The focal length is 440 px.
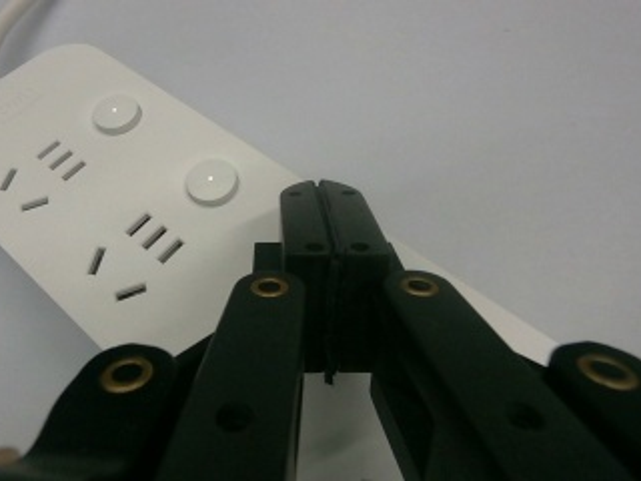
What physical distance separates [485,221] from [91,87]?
143 mm

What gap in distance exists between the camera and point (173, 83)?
0.188m

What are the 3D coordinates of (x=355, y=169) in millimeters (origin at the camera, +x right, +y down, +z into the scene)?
(13, -27, 165)

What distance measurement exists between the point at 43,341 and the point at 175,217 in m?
0.063

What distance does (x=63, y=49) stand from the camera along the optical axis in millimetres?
151

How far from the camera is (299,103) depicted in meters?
0.182

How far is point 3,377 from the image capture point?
0.410 ft

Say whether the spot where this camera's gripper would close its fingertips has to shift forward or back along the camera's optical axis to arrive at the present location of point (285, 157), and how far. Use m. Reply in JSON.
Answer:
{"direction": "forward", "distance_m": 0.056}

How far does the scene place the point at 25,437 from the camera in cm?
11.7

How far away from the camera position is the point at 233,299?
72 millimetres

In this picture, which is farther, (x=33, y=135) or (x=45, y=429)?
(x=33, y=135)

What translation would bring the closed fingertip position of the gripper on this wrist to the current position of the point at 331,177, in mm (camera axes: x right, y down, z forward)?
(3, -26, 51)

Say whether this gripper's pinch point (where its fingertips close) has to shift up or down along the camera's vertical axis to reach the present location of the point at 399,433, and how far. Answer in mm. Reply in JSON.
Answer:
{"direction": "down", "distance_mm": 31}

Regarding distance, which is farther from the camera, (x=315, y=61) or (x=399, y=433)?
(x=315, y=61)

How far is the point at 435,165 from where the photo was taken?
167 mm

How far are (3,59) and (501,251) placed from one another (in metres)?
0.235

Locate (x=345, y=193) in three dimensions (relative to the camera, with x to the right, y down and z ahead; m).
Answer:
(0.006, -0.012, 0.111)

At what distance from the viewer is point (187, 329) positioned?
102 mm

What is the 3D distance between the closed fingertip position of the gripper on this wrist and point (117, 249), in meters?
0.055

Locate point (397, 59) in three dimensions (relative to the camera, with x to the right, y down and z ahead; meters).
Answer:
(0.034, -0.081, 0.196)

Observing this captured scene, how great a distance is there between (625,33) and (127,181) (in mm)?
223

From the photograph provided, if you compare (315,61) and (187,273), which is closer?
(187,273)

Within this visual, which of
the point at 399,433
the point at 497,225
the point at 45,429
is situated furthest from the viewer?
the point at 497,225

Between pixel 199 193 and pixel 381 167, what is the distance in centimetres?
7.5

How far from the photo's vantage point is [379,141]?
0.172 m

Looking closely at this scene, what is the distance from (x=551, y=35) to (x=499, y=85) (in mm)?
44

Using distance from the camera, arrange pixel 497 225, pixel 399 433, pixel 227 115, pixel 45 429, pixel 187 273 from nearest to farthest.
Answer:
1. pixel 45 429
2. pixel 399 433
3. pixel 187 273
4. pixel 497 225
5. pixel 227 115
